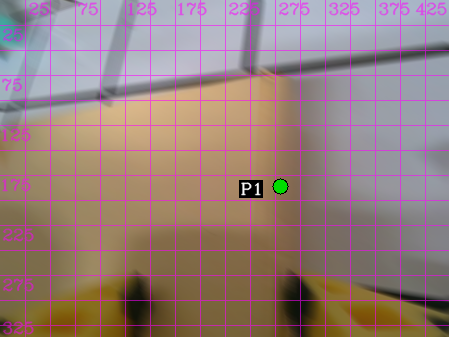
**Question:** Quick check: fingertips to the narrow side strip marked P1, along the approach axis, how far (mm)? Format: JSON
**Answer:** {"value_mm": 19}

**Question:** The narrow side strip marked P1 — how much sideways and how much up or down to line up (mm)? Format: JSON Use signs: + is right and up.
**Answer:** {"right_mm": 21, "up_mm": 27}

